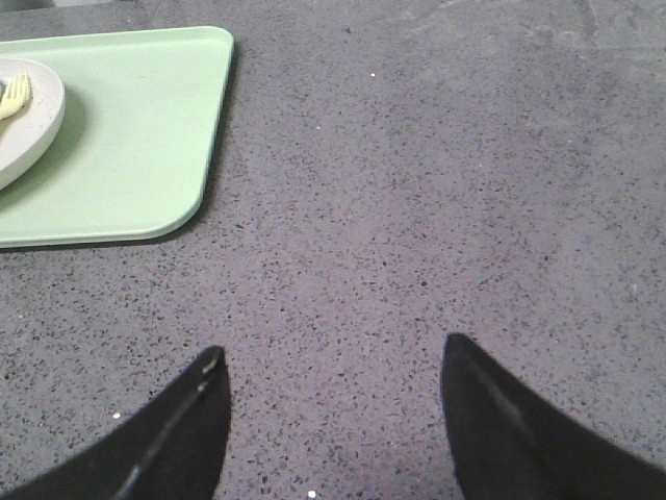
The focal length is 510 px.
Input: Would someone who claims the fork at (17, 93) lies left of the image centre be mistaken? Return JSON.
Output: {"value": "no"}
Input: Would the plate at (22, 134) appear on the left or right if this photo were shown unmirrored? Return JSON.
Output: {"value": "left"}
